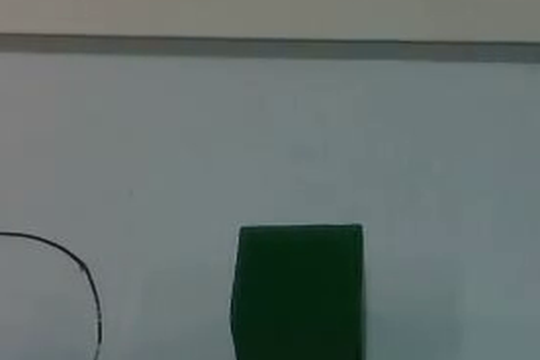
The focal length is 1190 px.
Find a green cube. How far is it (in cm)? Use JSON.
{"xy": [296, 306], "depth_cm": 43.6}
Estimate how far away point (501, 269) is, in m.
0.514
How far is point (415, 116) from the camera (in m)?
0.585
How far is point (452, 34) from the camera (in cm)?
63.5
